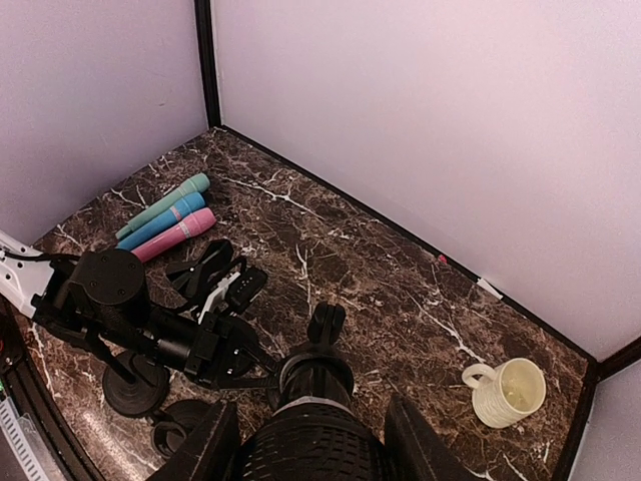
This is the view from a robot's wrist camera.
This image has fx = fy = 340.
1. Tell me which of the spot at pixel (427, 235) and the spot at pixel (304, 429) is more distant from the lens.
The spot at pixel (427, 235)
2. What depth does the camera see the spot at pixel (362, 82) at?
582 millimetres
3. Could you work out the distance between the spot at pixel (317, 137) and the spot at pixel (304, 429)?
724 millimetres
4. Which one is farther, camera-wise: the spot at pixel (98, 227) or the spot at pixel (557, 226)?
The spot at pixel (98, 227)
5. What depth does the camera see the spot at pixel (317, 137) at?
743 millimetres
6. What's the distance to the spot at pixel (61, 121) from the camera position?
587 millimetres
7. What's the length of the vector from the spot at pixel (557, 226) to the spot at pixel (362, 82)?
431 millimetres
